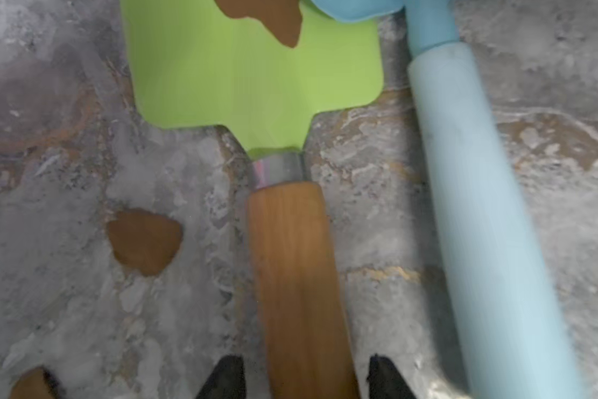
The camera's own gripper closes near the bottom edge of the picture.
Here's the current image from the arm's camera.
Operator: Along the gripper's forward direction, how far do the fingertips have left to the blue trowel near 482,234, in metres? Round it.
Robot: 0.01 m
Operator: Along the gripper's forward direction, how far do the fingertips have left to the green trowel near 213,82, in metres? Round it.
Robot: 0.05 m
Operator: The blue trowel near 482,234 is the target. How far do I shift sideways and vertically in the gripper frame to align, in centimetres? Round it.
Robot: 4 cm to the right, 4 cm up
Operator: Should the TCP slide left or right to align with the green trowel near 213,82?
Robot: left
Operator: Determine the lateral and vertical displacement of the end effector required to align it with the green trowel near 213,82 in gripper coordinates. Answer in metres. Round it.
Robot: 0.03 m to the left, 0.06 m up
